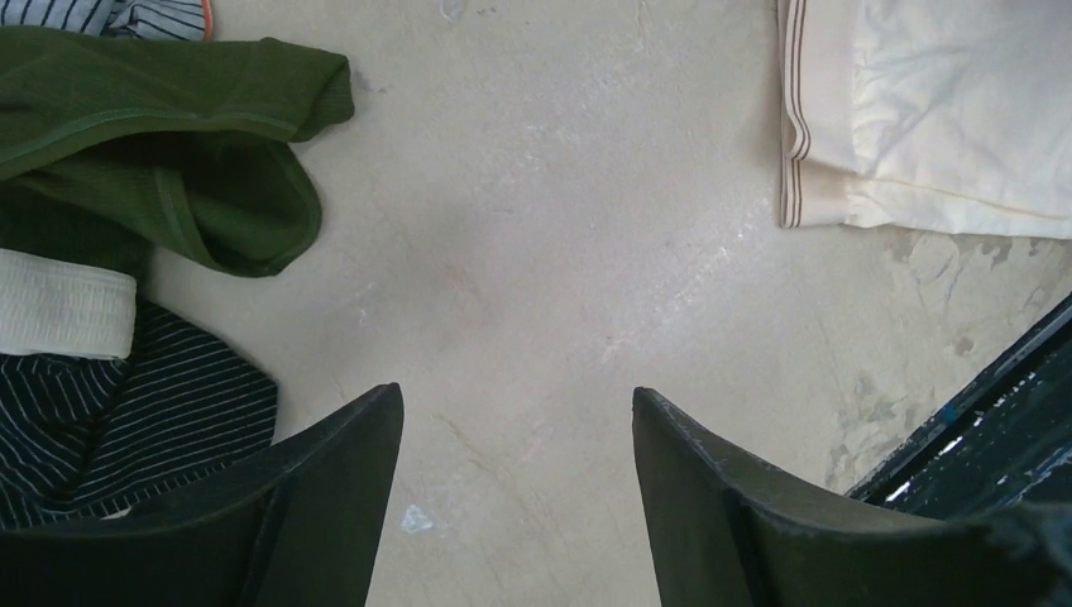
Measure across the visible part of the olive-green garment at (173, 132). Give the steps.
Physical size ≈ 8.2 cm
Edge pixels: (168, 247), (178, 42)
Apparent size = √((178 - 168)² + (247 - 42)²) = 205 px
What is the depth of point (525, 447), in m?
0.309
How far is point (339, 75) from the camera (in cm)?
25.2
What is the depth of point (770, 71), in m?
0.299
